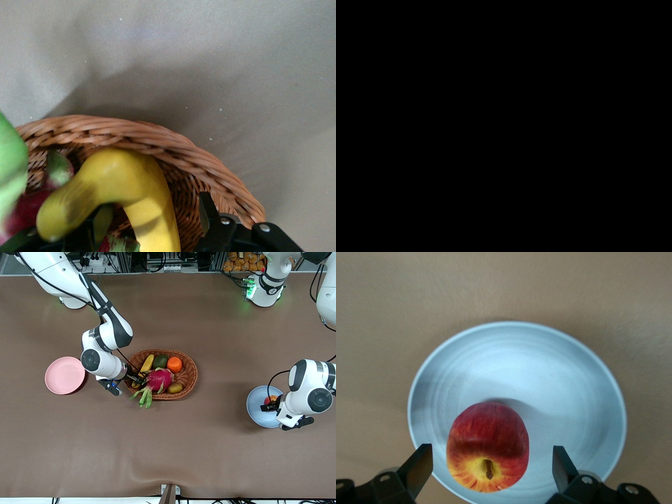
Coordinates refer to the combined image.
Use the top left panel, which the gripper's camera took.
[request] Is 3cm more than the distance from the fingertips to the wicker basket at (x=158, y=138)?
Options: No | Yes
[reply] No
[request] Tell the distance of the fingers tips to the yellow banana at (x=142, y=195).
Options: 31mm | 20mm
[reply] 31mm
